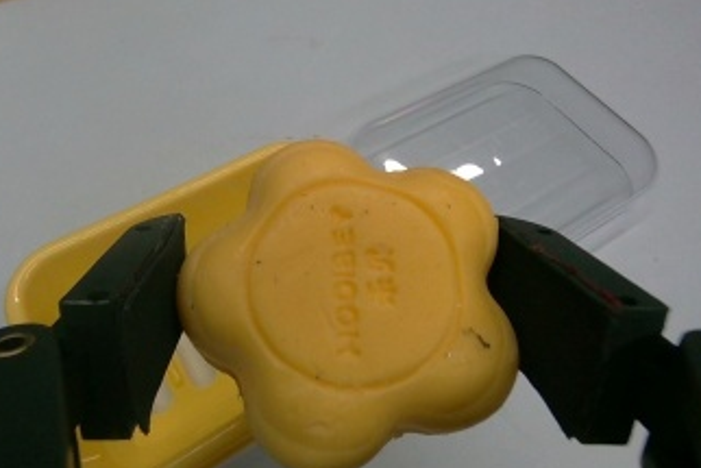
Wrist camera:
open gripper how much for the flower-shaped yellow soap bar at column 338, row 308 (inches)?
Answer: 2.2 inches
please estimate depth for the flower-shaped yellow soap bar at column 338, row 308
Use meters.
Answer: 0.074 meters
